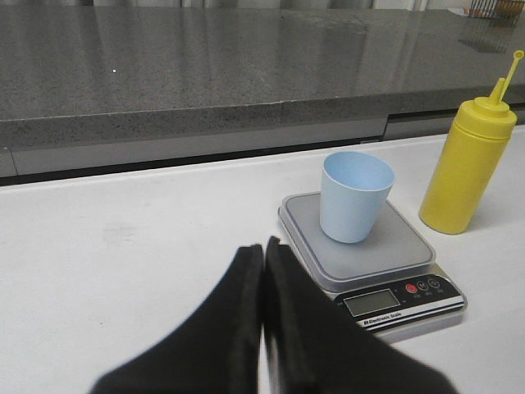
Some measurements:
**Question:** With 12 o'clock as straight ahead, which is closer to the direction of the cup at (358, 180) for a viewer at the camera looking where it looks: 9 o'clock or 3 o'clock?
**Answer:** 3 o'clock

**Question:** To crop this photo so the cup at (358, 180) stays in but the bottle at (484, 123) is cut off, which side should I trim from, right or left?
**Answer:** Right

